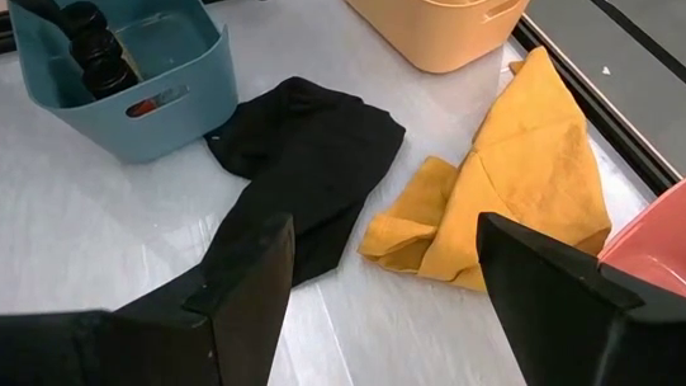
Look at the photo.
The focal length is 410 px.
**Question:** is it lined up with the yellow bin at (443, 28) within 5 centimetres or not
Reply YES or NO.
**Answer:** NO

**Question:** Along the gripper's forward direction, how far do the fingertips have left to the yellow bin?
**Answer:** 37 centimetres

